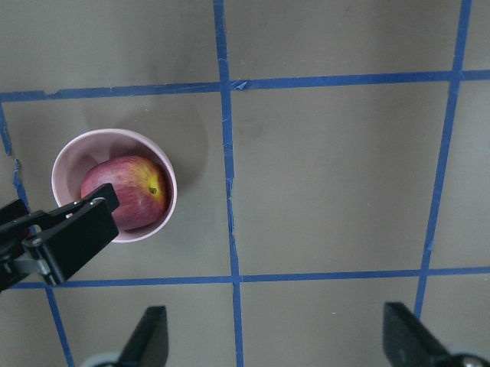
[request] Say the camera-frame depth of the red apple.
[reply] In this image, the depth of the red apple is roughly 34.5 cm.
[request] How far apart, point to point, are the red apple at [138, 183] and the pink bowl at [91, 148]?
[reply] The real-world distance between the red apple at [138, 183] and the pink bowl at [91, 148] is approximately 6.8 cm.
